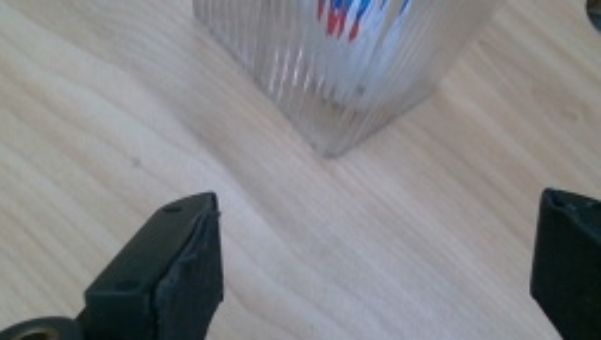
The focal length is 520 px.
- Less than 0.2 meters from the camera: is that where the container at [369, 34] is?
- Yep
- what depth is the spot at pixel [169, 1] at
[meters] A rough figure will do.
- 0.25 meters
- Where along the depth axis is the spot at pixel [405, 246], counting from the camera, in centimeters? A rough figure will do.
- 21 centimeters
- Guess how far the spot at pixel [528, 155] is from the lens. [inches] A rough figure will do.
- 10 inches
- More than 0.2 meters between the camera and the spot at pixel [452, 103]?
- Yep
